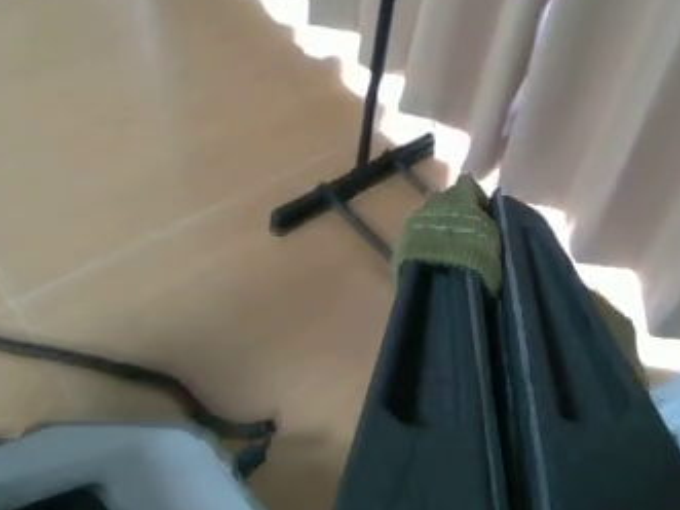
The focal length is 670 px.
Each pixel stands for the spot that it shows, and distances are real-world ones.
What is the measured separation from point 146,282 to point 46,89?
537 millimetres

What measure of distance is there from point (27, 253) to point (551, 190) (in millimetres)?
889

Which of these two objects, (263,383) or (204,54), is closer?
(263,383)

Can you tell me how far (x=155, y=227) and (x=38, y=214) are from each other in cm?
19.9

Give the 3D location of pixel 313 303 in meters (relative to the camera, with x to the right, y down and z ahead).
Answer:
(-0.039, 0.078, 1.112)

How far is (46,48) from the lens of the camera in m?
1.49

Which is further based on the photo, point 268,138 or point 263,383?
point 268,138

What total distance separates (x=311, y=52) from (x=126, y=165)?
1.591 feet

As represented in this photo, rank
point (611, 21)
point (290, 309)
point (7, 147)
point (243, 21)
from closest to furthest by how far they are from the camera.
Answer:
point (611, 21) < point (290, 309) < point (7, 147) < point (243, 21)

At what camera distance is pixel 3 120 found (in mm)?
1360

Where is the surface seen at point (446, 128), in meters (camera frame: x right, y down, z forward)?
(0.217, -0.254, 1.328)

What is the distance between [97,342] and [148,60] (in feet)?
2.23

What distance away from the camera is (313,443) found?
969 mm

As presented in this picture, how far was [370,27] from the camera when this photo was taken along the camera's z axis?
53.46 inches

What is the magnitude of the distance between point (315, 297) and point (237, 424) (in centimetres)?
25.0

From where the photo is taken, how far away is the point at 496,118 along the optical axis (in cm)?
113.0

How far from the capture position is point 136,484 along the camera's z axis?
665 mm

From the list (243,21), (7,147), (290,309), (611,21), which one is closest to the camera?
(611,21)

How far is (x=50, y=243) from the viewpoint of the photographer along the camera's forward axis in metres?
1.18

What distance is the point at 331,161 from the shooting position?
1.31 m

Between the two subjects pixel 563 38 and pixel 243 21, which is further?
pixel 243 21

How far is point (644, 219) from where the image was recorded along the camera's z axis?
1013 mm

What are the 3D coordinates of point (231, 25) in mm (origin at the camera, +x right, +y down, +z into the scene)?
(-240, -521, 1561)
